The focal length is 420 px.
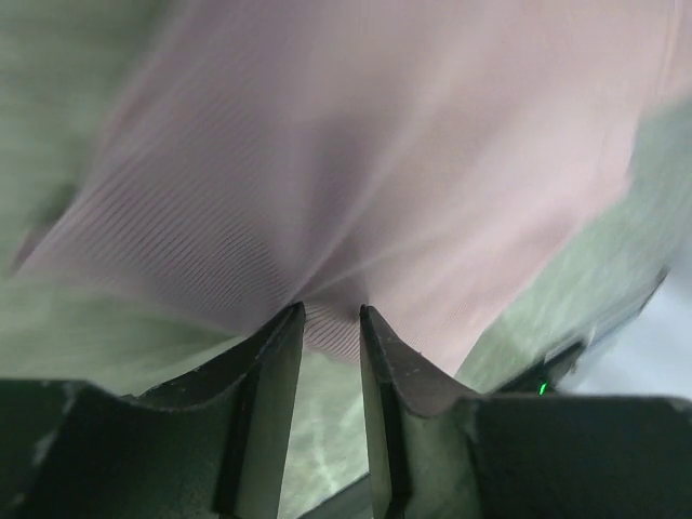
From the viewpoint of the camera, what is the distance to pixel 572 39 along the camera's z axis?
0.495ft

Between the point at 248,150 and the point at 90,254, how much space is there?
45 millimetres

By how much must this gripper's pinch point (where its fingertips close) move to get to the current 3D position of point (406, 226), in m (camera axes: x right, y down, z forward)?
(0.029, -0.031, 0.012)

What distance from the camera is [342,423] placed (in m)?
0.242

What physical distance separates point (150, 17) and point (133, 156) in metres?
0.028

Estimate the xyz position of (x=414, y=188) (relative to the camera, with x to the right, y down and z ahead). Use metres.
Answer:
(0.025, -0.026, 0.151)

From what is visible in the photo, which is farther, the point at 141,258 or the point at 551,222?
the point at 551,222

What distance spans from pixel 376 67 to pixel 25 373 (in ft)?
0.398

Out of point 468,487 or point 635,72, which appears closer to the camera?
point 468,487

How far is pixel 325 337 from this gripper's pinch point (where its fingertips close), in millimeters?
31

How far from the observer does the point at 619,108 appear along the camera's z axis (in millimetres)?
202

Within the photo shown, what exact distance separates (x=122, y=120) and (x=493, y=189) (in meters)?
0.145

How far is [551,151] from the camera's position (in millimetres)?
190

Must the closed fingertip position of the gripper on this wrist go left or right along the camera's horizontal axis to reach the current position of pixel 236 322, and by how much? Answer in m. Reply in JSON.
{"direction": "left", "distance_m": 0.030}

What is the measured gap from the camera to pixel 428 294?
8.04 inches

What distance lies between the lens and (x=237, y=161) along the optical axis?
10.6 cm

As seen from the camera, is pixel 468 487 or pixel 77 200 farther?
pixel 77 200

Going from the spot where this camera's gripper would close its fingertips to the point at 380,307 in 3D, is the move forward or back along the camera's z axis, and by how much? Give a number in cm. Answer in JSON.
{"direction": "forward", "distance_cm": 3.7}

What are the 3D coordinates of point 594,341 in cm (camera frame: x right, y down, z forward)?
(32.1, 10.1, 53.9)

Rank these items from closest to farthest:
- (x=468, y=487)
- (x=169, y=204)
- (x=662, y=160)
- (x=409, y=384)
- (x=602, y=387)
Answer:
(x=468, y=487), (x=409, y=384), (x=169, y=204), (x=662, y=160), (x=602, y=387)

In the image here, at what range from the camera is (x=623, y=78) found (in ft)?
0.614

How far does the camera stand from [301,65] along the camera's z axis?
10.0 cm

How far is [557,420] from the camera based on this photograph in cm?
3.2

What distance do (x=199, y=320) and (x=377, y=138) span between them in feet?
0.256

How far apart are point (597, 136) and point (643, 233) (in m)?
0.218

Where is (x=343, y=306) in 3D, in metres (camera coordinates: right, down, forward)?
(0.000, 0.018, 0.171)

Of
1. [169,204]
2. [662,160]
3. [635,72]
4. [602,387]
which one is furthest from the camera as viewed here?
[602,387]
